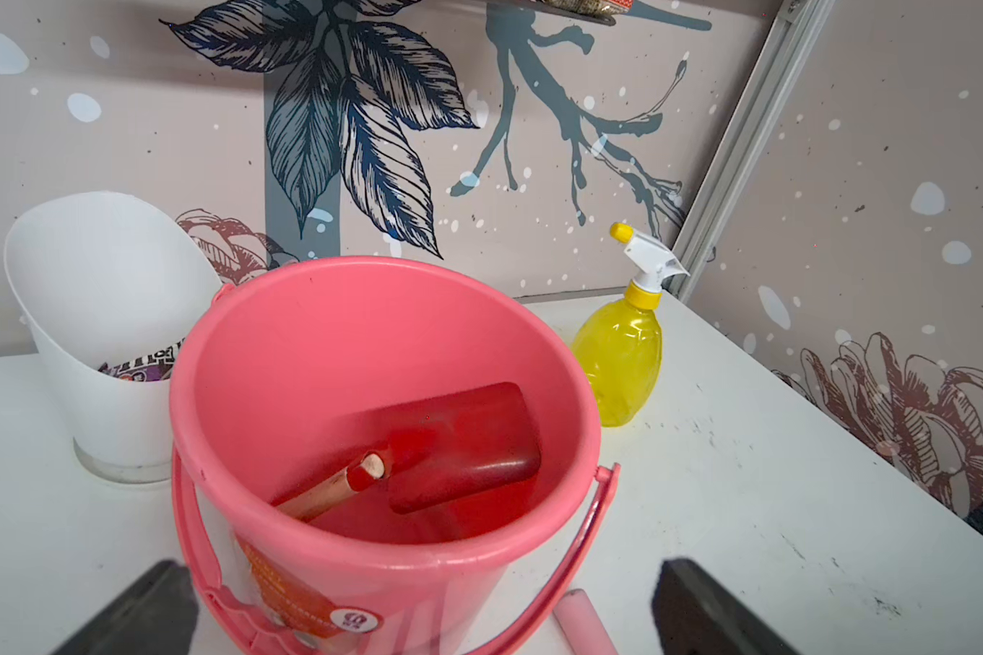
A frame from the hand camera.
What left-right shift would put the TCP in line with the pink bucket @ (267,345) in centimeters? left: 9.8 cm
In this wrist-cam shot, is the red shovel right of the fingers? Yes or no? yes
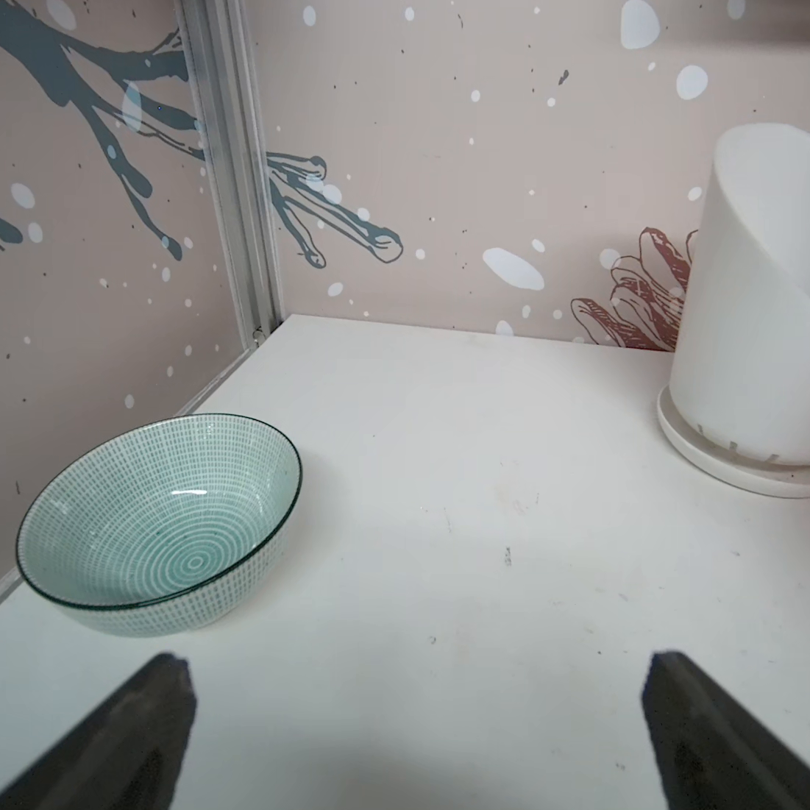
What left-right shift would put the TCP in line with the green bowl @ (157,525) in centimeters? left: 13.3 cm
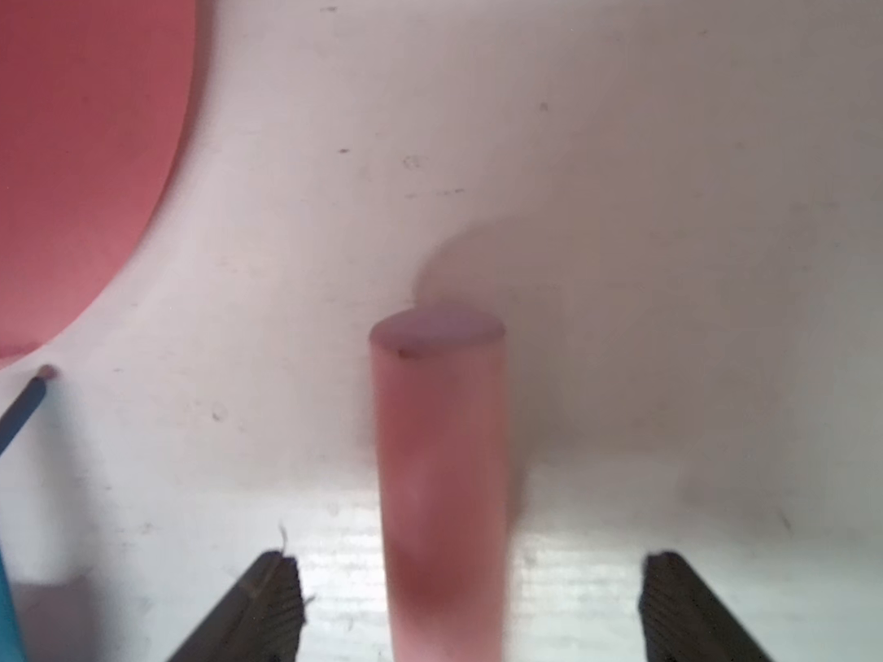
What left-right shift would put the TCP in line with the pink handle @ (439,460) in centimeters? left: 0.6 cm
